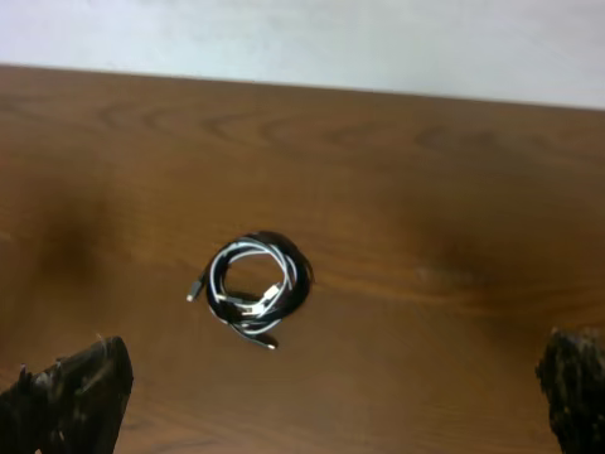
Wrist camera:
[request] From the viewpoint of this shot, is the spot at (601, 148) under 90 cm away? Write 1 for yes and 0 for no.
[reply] 1
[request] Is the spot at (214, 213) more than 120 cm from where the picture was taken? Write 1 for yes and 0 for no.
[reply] 0
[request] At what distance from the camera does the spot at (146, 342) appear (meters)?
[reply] About 0.501 m.
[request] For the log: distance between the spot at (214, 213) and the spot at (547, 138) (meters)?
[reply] About 0.487 m.
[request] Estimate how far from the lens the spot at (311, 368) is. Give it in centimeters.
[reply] About 45.8 cm.
